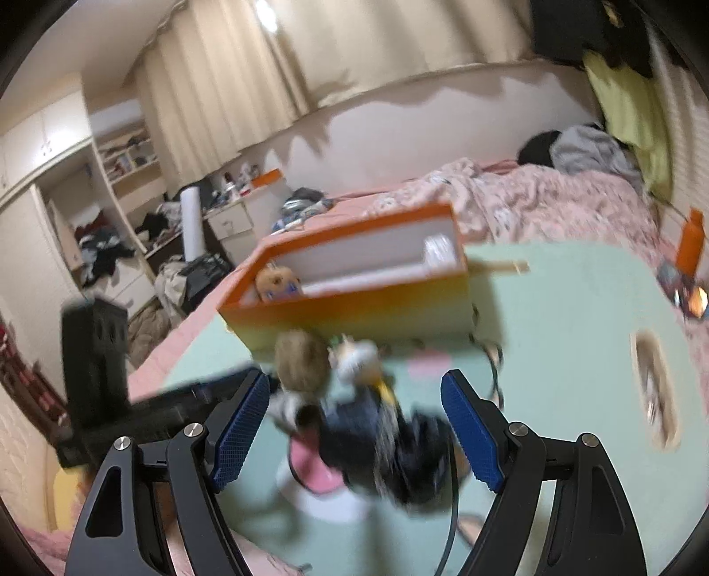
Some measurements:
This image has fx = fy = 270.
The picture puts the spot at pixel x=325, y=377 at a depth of 224 millimeters.
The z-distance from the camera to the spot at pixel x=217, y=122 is 1410 millimeters.
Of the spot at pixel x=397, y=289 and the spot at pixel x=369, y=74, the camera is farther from the spot at pixel x=369, y=74.
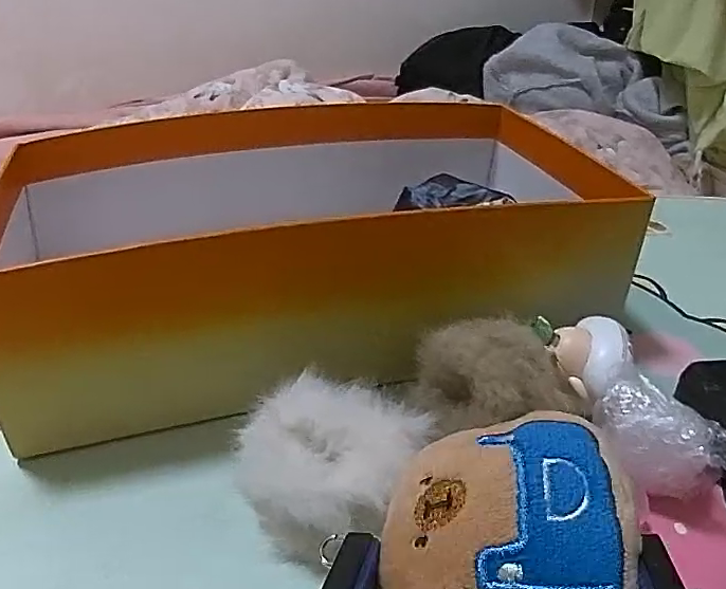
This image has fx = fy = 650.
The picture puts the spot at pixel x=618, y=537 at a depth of 96 millimeters.
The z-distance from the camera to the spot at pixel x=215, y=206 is 304 millimeters.
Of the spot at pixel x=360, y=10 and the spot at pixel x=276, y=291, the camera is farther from the spot at pixel x=360, y=10.
